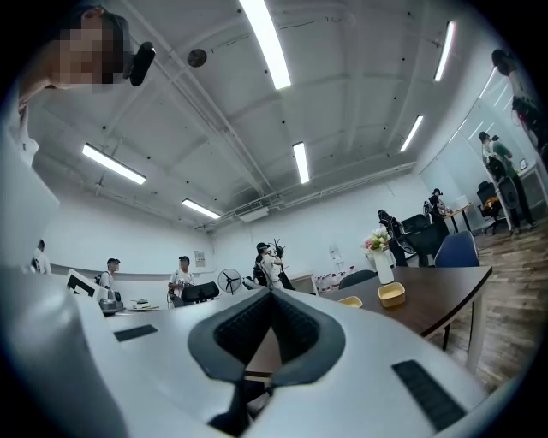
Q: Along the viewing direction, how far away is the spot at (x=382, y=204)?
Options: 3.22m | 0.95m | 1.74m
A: 3.22m
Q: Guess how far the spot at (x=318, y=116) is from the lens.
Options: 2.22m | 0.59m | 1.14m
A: 2.22m
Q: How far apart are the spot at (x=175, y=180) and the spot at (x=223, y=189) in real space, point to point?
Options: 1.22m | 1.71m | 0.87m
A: 1.22m
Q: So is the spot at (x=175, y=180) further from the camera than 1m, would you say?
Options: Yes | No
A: Yes
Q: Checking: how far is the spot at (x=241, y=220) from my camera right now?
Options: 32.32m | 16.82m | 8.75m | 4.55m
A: 4.55m
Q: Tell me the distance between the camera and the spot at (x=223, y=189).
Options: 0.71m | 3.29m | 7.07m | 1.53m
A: 3.29m
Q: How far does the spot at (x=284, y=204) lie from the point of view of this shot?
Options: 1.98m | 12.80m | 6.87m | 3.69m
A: 3.69m
